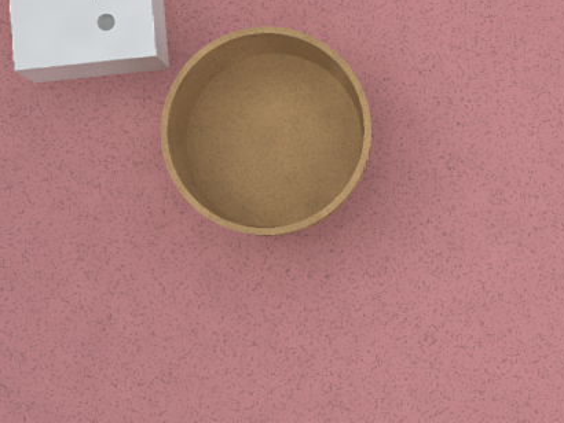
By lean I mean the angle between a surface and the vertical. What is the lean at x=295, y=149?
Around 90 degrees
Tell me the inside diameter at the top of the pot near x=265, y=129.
Around 12.8 cm
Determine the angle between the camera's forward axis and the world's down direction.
Around 7 degrees
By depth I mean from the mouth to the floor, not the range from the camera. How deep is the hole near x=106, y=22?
Around 1.1 cm
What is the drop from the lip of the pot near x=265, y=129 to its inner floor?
Around 4.9 cm
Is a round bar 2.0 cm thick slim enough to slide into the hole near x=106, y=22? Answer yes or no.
No
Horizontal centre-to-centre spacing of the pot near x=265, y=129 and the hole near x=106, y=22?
Around 13.2 cm
